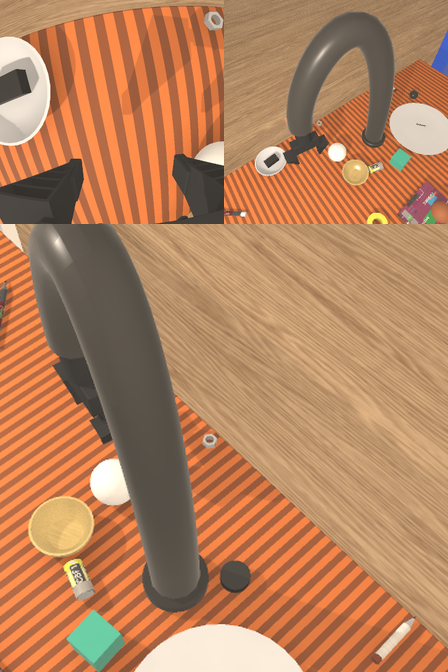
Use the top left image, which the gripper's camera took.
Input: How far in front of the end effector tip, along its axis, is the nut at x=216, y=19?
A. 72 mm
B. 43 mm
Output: B
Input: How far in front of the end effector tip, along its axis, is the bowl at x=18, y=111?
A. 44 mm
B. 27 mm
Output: A
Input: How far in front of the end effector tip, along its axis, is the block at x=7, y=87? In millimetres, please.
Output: 24 mm
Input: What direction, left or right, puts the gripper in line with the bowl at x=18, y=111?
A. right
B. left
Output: B
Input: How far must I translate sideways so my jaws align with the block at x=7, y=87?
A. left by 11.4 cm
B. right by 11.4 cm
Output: A
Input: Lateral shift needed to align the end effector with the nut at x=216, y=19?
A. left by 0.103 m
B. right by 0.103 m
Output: B
